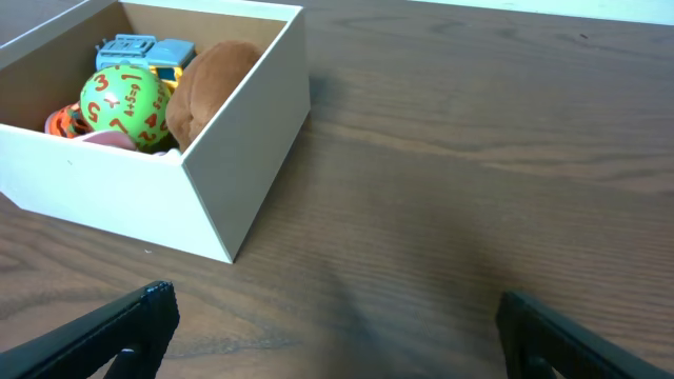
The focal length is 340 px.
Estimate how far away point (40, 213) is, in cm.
26.9
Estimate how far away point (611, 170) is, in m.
0.30
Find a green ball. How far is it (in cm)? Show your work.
Pixel: (124, 95)
Edges: (117, 130), (142, 69)
Apparent size = sqrt((142 - 117)**2 + (130 - 69)**2) = 66 px
True size ~ 5.3 cm
Depth = focal length * true size / apparent size = 340 * 5.3 / 66 = 27.3 cm
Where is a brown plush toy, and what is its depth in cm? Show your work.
Pixel: (216, 72)
Edges: (169, 129), (240, 41)
Apparent size = sqrt((240 - 169)**2 + (129 - 41)**2) = 113 px
True size ~ 8.8 cm
Depth = focal length * true size / apparent size = 340 * 8.8 / 113 = 26.5 cm
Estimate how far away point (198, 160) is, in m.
0.18
